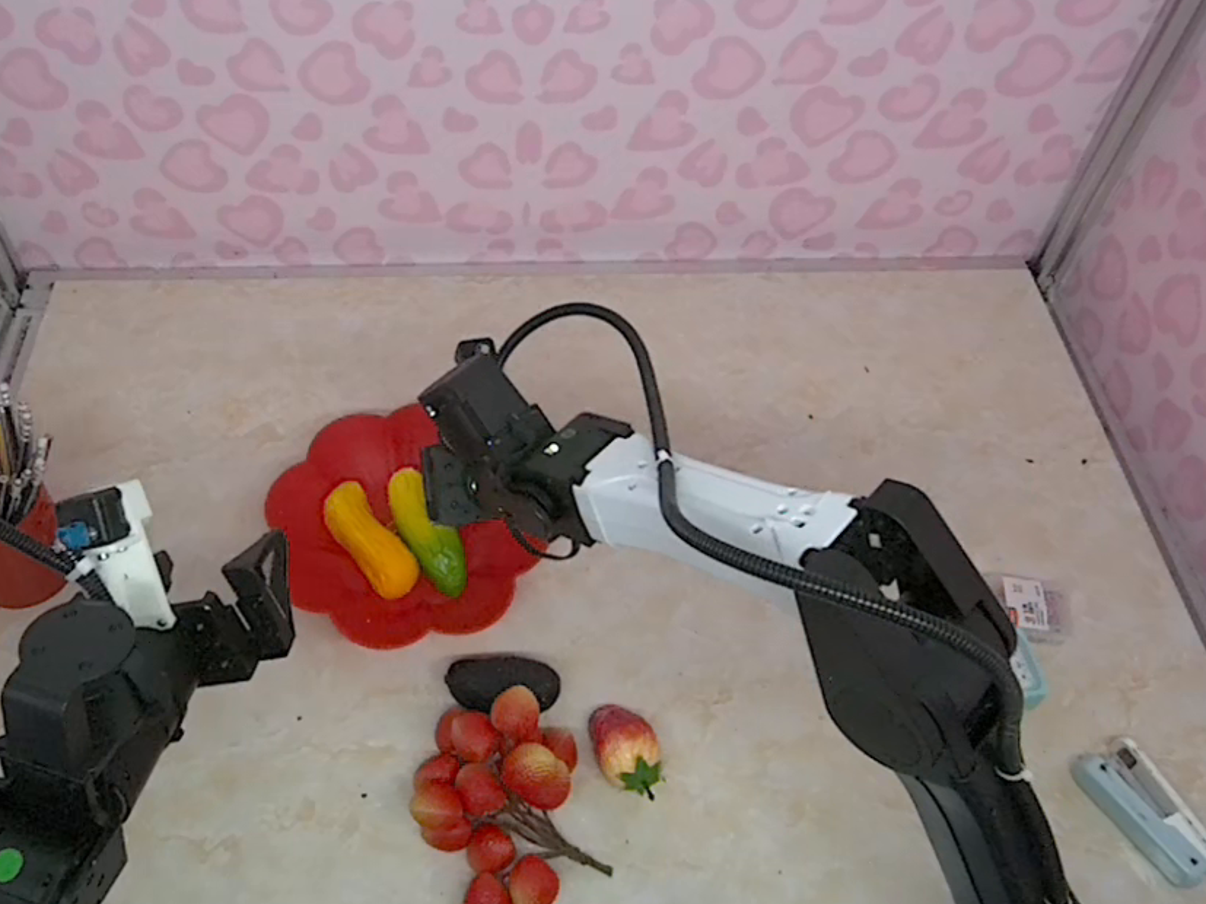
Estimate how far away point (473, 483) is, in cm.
85.4
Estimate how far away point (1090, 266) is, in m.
1.213
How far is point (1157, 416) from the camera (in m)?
1.110
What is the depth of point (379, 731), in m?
0.901
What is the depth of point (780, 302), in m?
1.216
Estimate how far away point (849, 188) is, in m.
1.194
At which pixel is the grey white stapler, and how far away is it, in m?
(1122, 777), 0.848 m
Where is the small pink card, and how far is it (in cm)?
(1027, 607), 94.0 cm
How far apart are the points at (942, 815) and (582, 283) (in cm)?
72.4
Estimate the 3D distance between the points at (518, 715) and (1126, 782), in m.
0.479
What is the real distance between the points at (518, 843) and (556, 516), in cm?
28.5
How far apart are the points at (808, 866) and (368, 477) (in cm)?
49.7
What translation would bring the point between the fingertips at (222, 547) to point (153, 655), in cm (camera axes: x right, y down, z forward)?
-1.3, 4.4, -11.7
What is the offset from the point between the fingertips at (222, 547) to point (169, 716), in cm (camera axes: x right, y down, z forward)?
0.0, 7.6, -12.9
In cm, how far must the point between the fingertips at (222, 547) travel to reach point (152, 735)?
16.8
